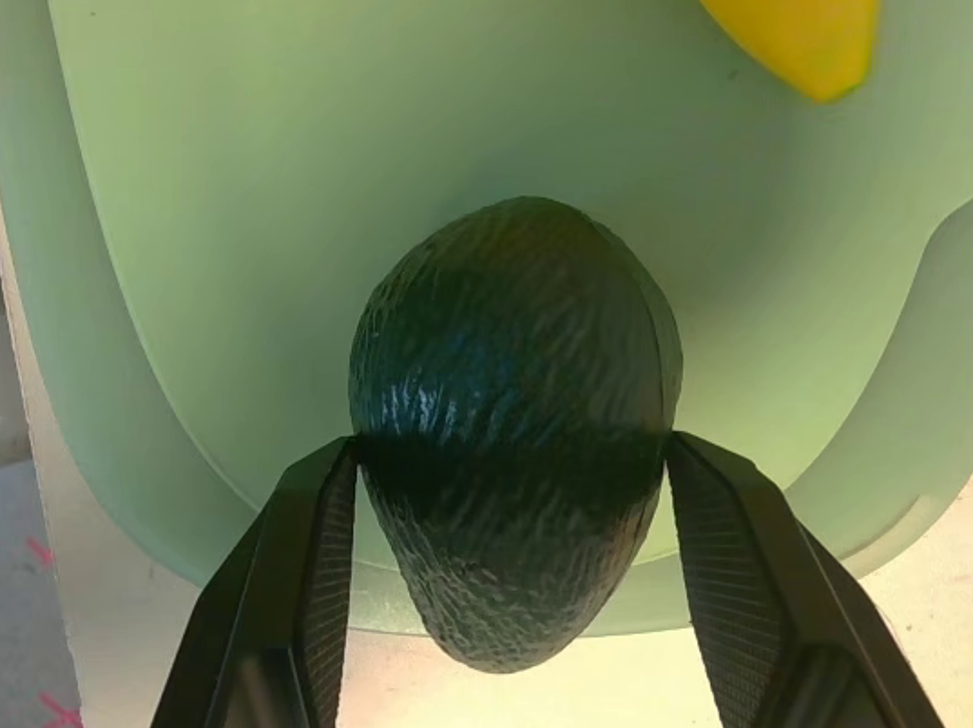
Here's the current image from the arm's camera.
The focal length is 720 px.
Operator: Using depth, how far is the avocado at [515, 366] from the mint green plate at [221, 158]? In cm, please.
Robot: Approx. 7.9 cm.
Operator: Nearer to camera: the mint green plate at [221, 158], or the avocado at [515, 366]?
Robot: The avocado.
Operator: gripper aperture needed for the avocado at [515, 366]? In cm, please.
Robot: Approx. 5.6 cm.
